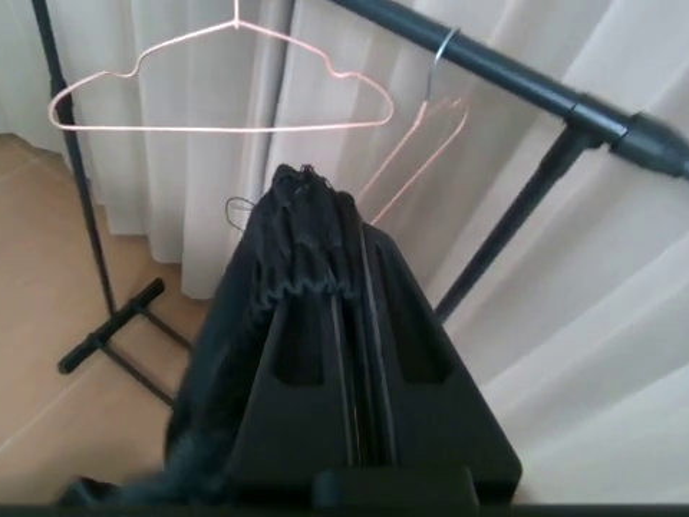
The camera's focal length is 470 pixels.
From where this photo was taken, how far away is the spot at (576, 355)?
~890 millimetres.
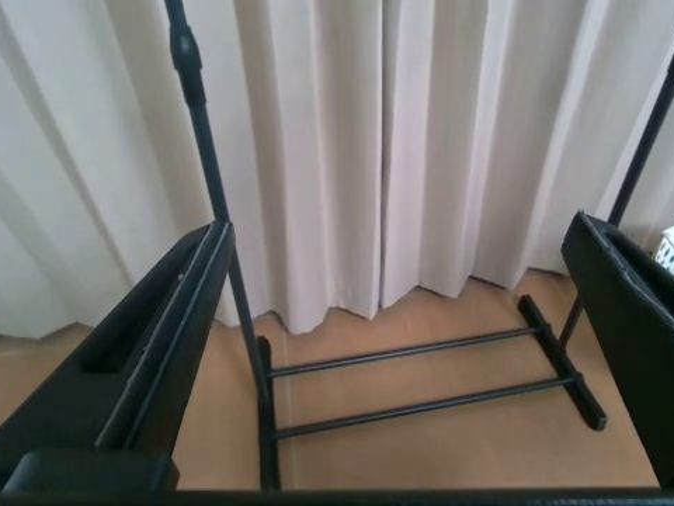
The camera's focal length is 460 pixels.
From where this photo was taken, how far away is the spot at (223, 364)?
~1213 millimetres.
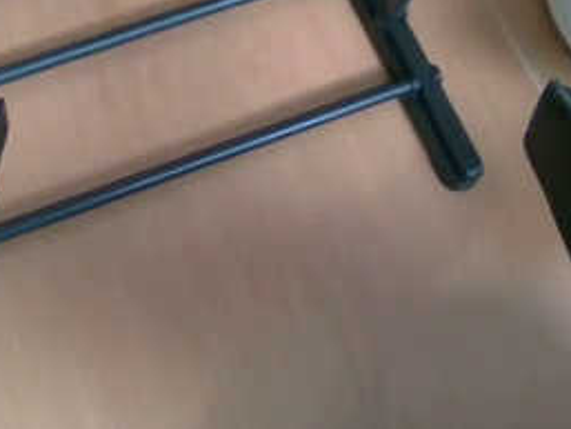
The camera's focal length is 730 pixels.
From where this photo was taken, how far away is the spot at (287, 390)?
~723 millimetres.
